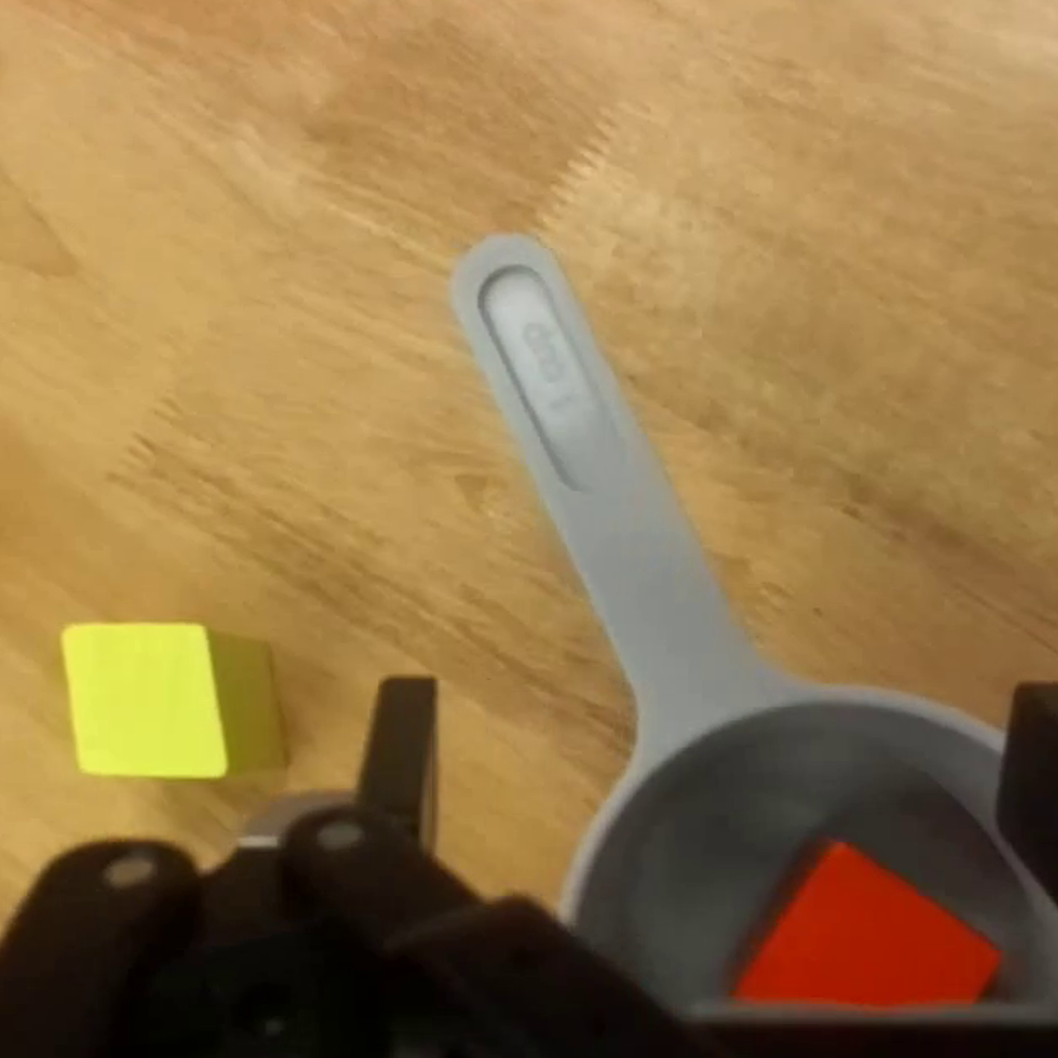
Question: What's the minimum gripper opening that fits around the yellow block near (151, 702)?
Answer: About 2.8 centimeters

Question: How long is the yellow block near (151, 702) from one end to the other?
Answer: About 4.1 centimeters

Question: I'd like to know which is nearer the camera: the orange-red block near (866, 940) or the grey pot.
Answer: The orange-red block

Question: Depth estimate for the yellow block near (151, 702), please.
Answer: About 22.6 centimeters

